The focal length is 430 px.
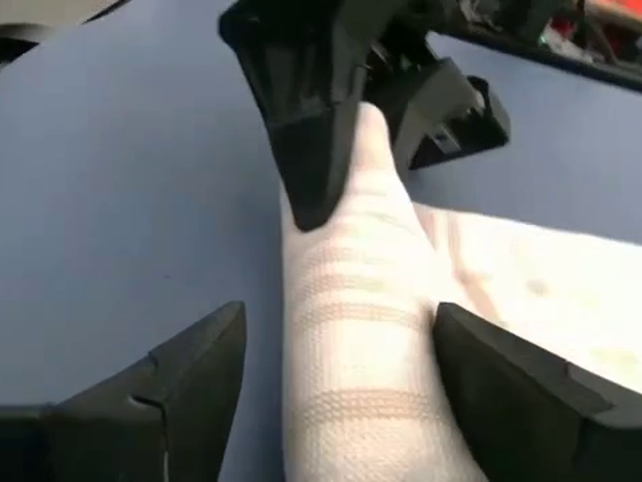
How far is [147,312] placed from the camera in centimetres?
12.9

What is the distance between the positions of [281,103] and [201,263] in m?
0.060

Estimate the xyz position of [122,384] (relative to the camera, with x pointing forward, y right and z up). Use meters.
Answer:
(0.062, -0.029, -0.021)

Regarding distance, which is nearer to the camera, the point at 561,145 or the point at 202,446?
the point at 202,446

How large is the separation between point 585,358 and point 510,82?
1.005ft

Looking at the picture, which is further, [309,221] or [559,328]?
[559,328]

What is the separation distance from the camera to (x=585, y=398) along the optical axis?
0.208 feet

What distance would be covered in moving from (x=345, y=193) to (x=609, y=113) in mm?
391

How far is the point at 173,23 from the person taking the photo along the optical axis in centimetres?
30.1

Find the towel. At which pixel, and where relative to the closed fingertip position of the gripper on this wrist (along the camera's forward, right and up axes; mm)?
(361, 334), offset (-14, 3, -1)

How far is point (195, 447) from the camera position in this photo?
0.227ft

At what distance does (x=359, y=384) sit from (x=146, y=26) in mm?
292

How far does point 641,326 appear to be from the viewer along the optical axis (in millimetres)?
186

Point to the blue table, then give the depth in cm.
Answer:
(48, 201), 15.2 cm

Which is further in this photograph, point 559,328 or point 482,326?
point 559,328

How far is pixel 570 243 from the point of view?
0.726ft

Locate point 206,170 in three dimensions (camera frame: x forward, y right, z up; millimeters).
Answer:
(188, -50, 31)

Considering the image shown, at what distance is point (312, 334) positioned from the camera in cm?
9.7

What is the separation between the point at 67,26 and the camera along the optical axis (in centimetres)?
25.7
